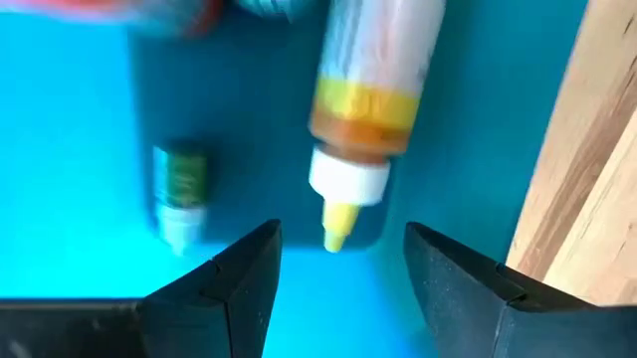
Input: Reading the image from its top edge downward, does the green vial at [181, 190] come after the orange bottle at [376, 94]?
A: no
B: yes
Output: B
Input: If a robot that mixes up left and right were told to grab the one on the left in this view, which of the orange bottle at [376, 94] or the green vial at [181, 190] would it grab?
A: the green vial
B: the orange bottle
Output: B
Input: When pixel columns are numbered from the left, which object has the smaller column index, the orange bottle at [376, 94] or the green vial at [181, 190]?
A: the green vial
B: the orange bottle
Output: A
